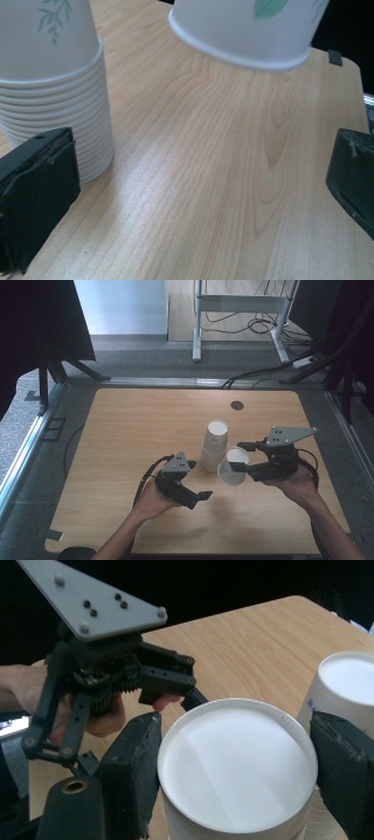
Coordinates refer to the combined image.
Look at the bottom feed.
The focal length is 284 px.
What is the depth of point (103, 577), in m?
1.151
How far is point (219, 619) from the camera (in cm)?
60.0
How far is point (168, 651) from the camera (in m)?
0.247
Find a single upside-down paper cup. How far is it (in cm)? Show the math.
Pixel: (235, 788)
Edge pixels: (161, 785), (314, 785)
Apparent span = 314 - 161 = 153 px
Actual span ≈ 4.4 cm
Distance = focal length · actual span / apparent span = 284 · 4.4 / 153 = 8.2 cm
